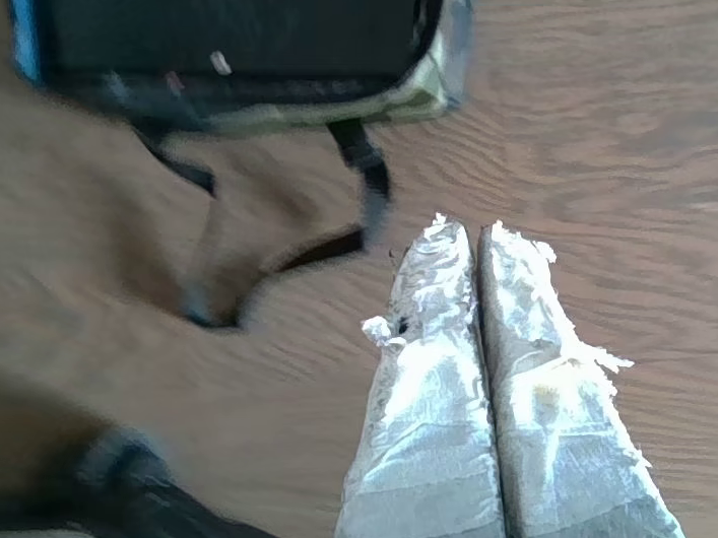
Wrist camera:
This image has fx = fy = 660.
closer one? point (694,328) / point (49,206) point (694,328)
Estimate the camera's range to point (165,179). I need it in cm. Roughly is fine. about 63 cm
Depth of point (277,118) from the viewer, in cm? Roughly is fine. about 46 cm
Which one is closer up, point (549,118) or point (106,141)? point (549,118)
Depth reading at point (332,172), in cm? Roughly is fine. about 60 cm
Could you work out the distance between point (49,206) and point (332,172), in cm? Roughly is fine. about 28 cm
